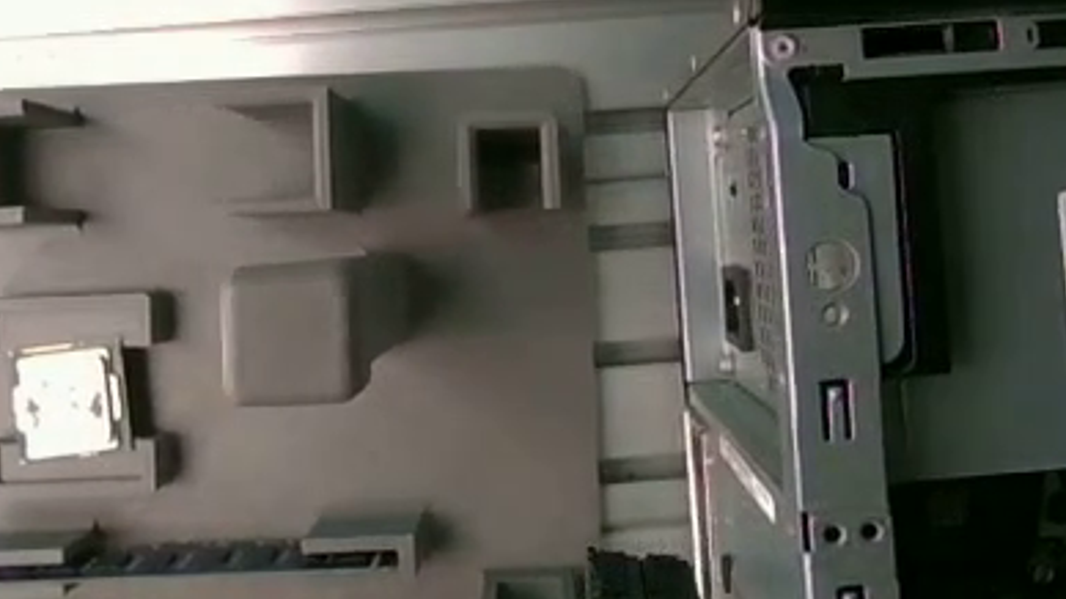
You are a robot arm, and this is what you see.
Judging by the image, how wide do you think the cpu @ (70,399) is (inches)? Around 1.4 inches across.
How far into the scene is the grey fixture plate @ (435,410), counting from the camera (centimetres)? 36.7 centimetres.
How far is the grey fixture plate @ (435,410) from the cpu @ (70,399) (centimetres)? Roughly 11.8 centimetres in a straight line.
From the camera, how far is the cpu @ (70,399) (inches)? It's roughly 13.8 inches from the lens.
